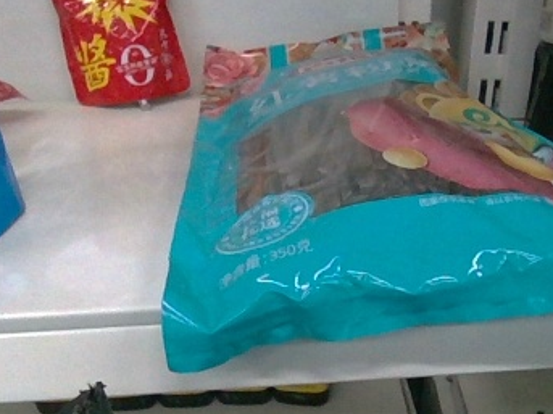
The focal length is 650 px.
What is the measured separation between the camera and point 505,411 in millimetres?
618

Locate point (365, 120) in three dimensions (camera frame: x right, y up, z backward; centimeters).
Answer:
(4.5, 4.3, -33.0)

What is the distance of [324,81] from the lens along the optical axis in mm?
417

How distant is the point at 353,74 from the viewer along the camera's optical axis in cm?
41.4

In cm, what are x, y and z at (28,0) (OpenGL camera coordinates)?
(-19.6, 16.2, -54.2)

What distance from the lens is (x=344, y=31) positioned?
1.841 feet

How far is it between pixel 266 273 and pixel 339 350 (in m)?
0.042

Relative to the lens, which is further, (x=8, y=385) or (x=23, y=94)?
(x=23, y=94)

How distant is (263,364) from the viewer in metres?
0.247

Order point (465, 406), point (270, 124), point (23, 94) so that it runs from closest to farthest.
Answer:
point (270, 124), point (23, 94), point (465, 406)

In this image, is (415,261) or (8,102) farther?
(8,102)

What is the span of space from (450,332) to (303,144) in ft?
0.433

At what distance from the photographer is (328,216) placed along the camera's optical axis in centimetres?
25.5

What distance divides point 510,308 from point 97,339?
159 millimetres

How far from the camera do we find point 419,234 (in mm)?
239

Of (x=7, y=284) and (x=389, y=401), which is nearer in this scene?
(x=7, y=284)

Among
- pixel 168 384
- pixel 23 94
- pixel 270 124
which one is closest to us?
pixel 168 384

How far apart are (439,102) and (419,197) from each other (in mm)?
121

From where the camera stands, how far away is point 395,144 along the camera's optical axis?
11.70 inches

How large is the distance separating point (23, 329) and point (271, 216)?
0.111 meters

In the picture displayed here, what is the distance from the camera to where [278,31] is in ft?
1.824

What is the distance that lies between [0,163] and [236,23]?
0.264 meters

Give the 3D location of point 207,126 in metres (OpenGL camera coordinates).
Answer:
(-0.044, 0.051, -0.429)
